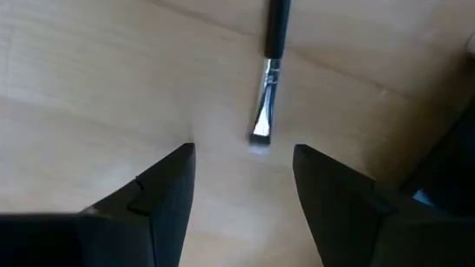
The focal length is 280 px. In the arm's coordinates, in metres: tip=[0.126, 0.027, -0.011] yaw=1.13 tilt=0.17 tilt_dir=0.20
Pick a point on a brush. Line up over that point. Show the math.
Brush: pixel (273, 49)
Spot straight below the gripper: (244, 143)
Gap right in the image ≈ 0.008 m
Gap up in the image ≈ 0.040 m
Image right, in the arm's axes = (cos(yaw), sin(yaw)) = (cos(1.13), sin(1.13)) = (0.427, 0.904)
Image up, in the arm's axes = (-sin(yaw), cos(yaw)) = (-0.904, 0.427)
Move = gap right × image right + gap up × image up = 0.008 × (0.427, 0.904) + 0.040 × (-0.904, 0.427) = (-0.033, 0.024) m
New position = tip + move = (0.126, 0.027) + (-0.033, 0.024) = (0.093, 0.051) m
Distance to move = √((-0.033)² + 0.024²) = 0.041 m
Lined up to begin with (within 0.02 m)? 0.041 ≥ 0.02, so no
